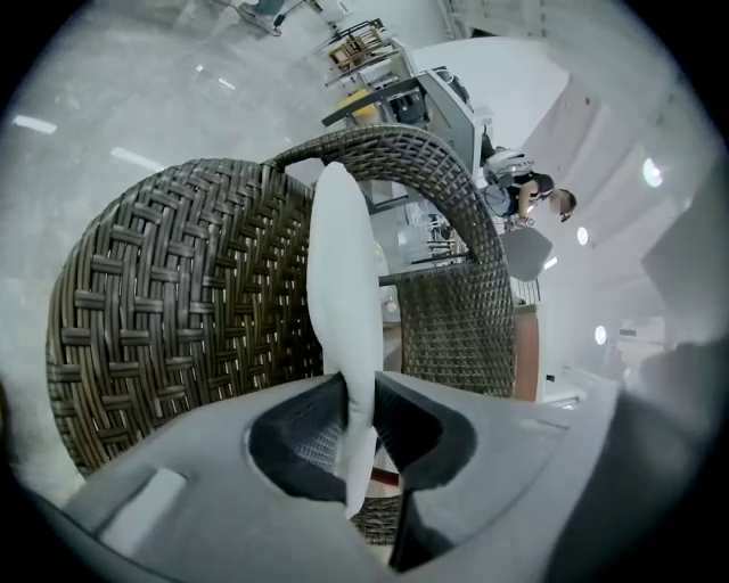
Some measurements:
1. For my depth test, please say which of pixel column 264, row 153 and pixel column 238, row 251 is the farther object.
pixel column 264, row 153
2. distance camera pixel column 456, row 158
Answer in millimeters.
around 196 mm
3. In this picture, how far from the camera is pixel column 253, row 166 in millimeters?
around 113 mm
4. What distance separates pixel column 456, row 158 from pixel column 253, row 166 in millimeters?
around 258 mm
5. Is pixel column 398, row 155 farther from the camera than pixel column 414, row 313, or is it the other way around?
pixel column 414, row 313
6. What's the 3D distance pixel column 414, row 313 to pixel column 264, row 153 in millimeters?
around 804 mm
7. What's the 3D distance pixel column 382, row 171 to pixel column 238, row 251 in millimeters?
around 190 mm
